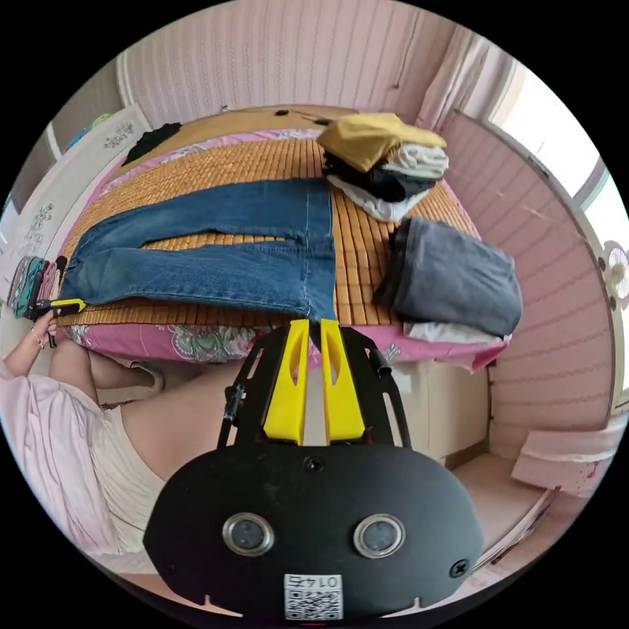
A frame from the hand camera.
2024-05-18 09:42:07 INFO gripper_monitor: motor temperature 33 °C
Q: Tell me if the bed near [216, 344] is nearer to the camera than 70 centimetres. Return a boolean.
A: true
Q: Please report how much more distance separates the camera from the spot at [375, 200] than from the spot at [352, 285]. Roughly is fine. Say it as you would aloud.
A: seven centimetres
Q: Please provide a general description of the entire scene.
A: A person sits beside a bed in a room with pink striped walls, with a black and yellow gripper in the foreground. A pair of blue jeans is spread out on a slatted mat, with stacks of folded clothing next to it. Light enters through a window on the right.
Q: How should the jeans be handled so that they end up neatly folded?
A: Lay one leg over the other, then fold.
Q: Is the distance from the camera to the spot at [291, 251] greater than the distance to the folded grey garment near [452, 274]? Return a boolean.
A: true
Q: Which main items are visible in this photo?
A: Jeans, folded clothes, bed, slatted mat, grippers, window.
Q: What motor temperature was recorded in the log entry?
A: The recorded motor temperature was 33 °C.
